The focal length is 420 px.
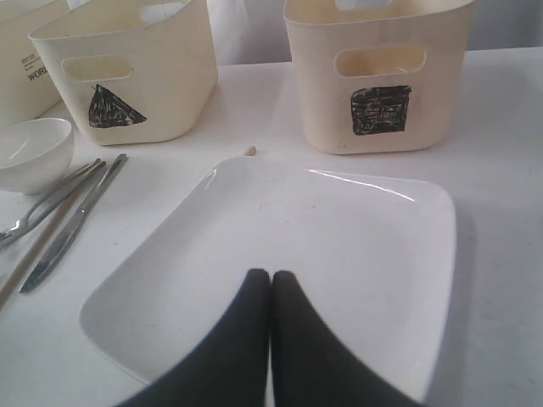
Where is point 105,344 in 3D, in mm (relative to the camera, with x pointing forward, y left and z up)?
(298, 116, -113)

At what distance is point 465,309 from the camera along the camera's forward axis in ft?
0.906

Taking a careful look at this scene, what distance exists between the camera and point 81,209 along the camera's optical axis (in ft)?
1.448

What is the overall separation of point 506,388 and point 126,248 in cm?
30.5

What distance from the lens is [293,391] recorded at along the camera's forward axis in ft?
0.206

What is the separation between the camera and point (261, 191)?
0.417m

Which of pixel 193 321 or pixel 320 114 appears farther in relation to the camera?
pixel 320 114

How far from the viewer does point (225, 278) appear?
0.331 metres

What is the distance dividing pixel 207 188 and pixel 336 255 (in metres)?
0.153

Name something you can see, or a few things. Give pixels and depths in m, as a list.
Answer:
- large white plate [340,246]: 0.338 m

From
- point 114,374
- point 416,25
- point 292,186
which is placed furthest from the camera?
point 292,186

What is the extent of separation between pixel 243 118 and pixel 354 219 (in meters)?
0.258

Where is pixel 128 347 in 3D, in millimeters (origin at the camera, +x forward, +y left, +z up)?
(294, 99, -113)

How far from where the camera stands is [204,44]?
22.94 inches

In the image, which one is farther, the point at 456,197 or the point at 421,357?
the point at 456,197

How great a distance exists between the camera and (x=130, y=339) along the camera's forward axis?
299 millimetres

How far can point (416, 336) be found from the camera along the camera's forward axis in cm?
26.5

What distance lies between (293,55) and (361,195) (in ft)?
0.486
